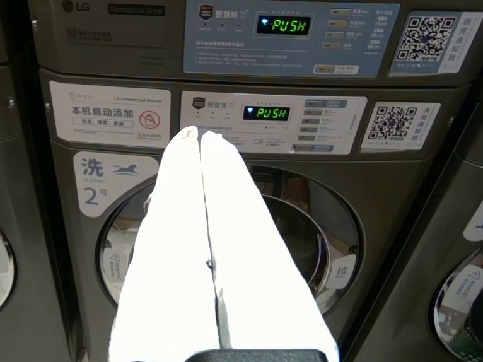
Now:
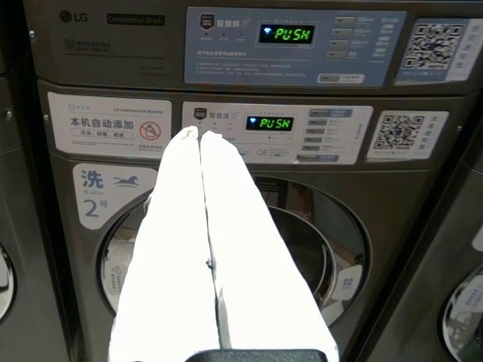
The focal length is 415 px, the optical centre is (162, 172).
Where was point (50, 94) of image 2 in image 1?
[51, 83]
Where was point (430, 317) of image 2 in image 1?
[423, 304]
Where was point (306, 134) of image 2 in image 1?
[302, 124]
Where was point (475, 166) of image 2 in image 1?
[467, 158]
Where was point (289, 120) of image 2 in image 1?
[285, 110]
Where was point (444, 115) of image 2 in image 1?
[437, 106]
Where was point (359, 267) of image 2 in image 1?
[352, 256]
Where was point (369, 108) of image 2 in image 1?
[363, 99]
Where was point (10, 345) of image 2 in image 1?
[10, 332]
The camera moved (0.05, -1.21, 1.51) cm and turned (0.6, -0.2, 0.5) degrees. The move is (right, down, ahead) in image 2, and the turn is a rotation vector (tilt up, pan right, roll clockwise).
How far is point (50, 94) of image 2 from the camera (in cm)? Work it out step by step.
In image 1: (51, 83)
Lens distortion: small
Corrected for the turn = (51, 83) rotated by (-0.6, 0.2, -0.5) degrees = (52, 89)
Shift in y = 89 - 94 = -5 px, too small to triangulate
Depth by eye: about 63.1 cm
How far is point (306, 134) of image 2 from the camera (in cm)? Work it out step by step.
In image 1: (302, 124)
Lens distortion: small
Corrected for the turn = (302, 124) rotated by (-0.6, 0.2, -0.5) degrees = (303, 127)
Shift in y = 127 - 134 = -7 px, too small to triangulate
Depth by eye: about 63.1 cm
